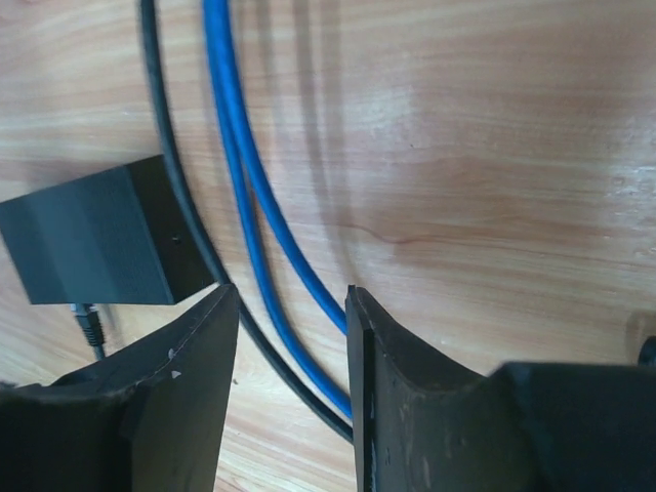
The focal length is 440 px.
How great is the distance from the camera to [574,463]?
0.03 metres

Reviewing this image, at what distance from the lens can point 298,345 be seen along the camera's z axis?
0.20 m

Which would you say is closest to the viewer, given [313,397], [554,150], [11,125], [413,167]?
[554,150]

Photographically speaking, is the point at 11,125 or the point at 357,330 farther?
the point at 11,125

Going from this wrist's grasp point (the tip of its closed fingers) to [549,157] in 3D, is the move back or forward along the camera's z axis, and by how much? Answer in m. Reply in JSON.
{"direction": "back", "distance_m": 0.019}

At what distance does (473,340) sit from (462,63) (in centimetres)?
9.4

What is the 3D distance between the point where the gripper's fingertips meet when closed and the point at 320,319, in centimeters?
4.7

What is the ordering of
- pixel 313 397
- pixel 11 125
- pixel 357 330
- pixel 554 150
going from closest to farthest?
1. pixel 357 330
2. pixel 554 150
3. pixel 313 397
4. pixel 11 125

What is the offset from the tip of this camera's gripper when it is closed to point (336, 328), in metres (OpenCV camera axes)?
(0.018, 0.018, 0.040)

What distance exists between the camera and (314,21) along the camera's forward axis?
0.15 m

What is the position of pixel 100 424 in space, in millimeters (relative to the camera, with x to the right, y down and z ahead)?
(-27, 21, 51)

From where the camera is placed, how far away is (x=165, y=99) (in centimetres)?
17.8

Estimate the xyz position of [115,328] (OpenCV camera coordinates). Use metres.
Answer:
(-0.138, 0.053, 0.277)

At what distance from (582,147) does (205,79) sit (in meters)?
0.14

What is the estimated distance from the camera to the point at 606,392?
0.03 metres

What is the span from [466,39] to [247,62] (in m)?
0.08

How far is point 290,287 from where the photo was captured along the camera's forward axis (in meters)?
0.19

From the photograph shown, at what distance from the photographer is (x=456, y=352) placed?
0.546 ft

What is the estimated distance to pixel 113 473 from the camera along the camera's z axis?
5.9cm

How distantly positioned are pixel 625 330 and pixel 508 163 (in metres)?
0.06

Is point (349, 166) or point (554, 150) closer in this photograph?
point (554, 150)

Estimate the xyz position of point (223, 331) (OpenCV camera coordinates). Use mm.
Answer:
(-29, 23, 119)

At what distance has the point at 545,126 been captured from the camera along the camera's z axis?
12.7 centimetres

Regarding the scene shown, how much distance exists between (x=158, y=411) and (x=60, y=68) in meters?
0.22

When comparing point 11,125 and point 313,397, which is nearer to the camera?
point 313,397

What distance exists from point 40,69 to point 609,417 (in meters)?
0.28

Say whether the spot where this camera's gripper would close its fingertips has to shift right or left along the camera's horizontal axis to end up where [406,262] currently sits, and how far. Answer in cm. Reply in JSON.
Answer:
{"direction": "right", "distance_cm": 4.3}
